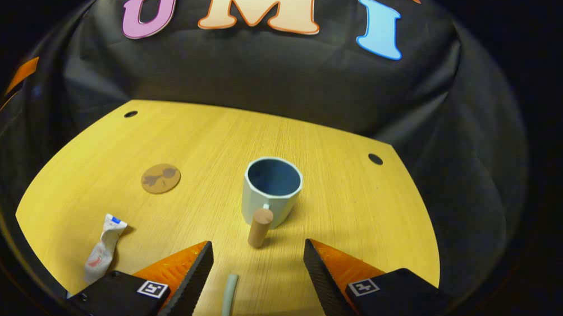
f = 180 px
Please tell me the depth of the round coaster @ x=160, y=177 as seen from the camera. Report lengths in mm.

294 millimetres

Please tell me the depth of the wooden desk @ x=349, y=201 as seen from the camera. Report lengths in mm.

352 millimetres

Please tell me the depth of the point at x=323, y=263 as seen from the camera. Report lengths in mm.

100 millimetres

